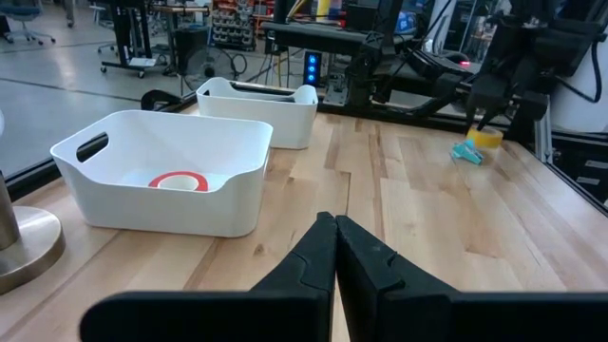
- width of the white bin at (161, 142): 183 mm
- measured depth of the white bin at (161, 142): 383 mm
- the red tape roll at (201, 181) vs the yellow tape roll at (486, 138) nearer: The red tape roll
